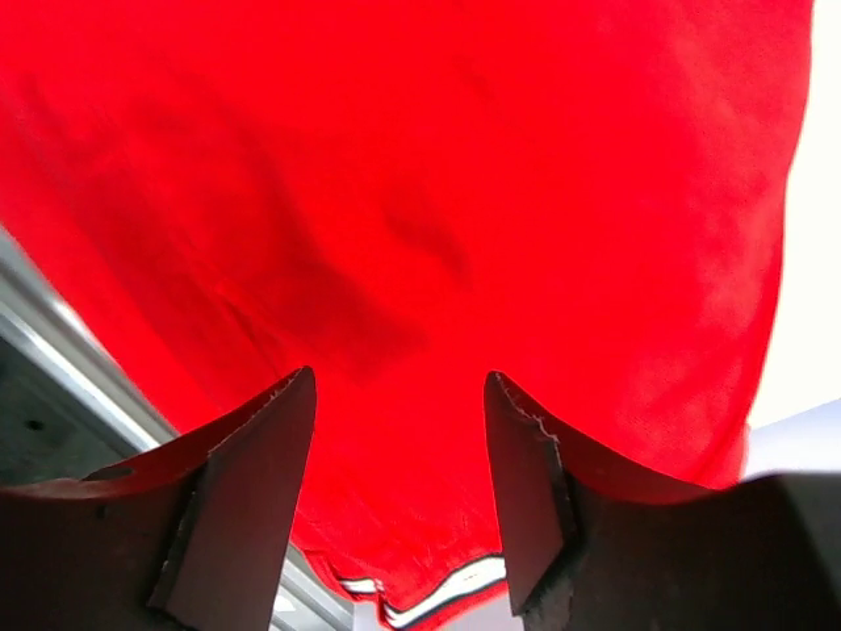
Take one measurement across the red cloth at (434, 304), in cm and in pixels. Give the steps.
Real size ≈ 23.6 cm
Edge pixels: (72, 304), (774, 304)
Size in the image = 774 - 72 = 702 px
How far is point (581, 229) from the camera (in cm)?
16.2
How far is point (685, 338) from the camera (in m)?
0.183
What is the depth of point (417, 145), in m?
0.146
